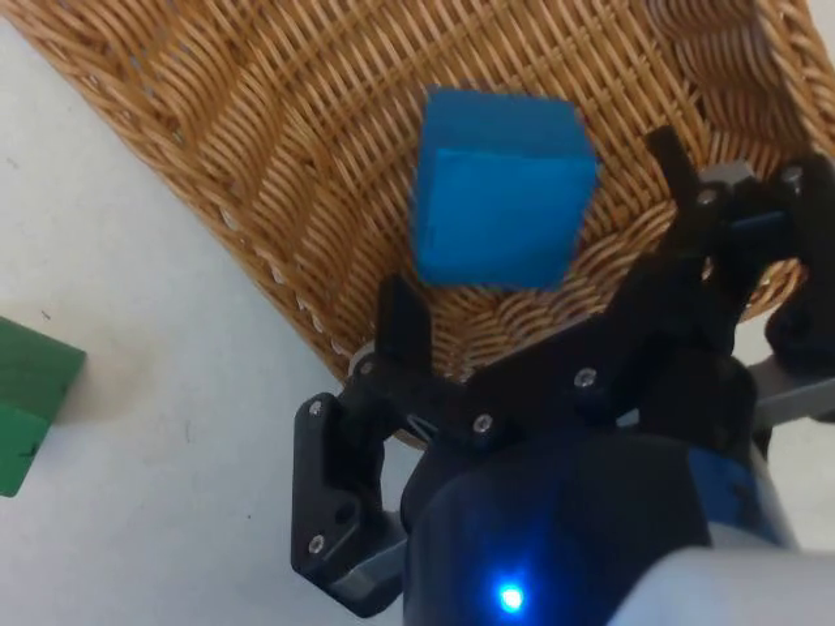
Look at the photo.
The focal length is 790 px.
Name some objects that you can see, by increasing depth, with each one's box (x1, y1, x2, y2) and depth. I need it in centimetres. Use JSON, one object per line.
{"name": "blue cube", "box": [412, 89, 596, 288], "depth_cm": 24.5}
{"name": "brown wicker basket", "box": [0, 0, 835, 377], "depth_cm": 29.1}
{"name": "green cube", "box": [0, 318, 85, 497], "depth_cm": 33.5}

